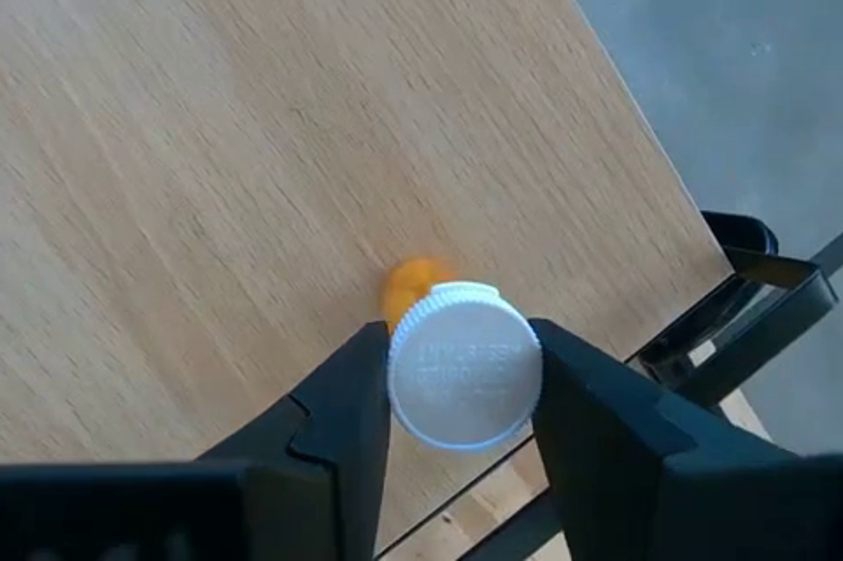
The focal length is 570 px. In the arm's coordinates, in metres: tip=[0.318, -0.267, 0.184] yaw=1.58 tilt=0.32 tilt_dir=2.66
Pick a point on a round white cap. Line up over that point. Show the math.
Round white cap: at (463, 353)
Spot straight below the gripper: (466, 343)
Offset right in the image ≈ -0.005 m
Offset up in the image ≈ 0.003 m
Image right, in the arm's axes = (cos(yaw), sin(yaw)) = (cos(1.58), sin(1.58)) = (-0.009, 1.000)
Image up, in the arm's axes = (-sin(yaw), cos(yaw)) = (-1.000, -0.009)
Move = offset right × image right + offset up × image up = -0.005 × (-0.009, 1.000) + 0.003 × (-1.000, -0.009) = (-0.003, -0.005) m
Goal = tip + move = (0.318, -0.267) + (-0.003, -0.005) = (0.315, -0.272) m
Distance to move = √((-0.003)² + (-0.005)²) = 0.006 m
Already lined up (within 0.02 m)? 0.006 < 0.02, so yes
